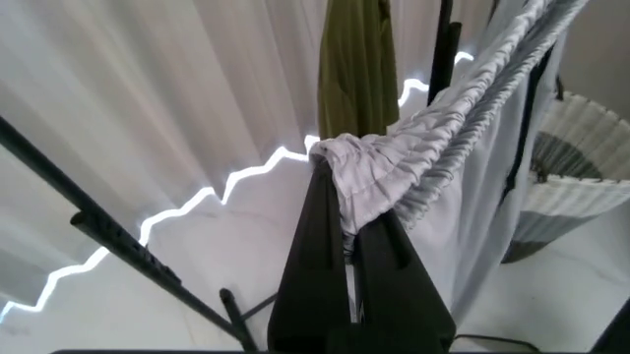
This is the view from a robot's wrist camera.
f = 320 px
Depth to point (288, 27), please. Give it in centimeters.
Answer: I'd estimate 112.9 cm.
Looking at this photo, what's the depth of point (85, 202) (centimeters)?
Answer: 44.3 cm or so.
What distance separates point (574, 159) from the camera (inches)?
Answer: Point (574, 159) sits about 36.4 in away.
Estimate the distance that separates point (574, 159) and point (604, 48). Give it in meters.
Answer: Roughly 0.644 m in a straight line.
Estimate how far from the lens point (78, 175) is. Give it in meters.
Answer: Estimated at 1.029 m.
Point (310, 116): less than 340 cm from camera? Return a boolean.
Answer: True
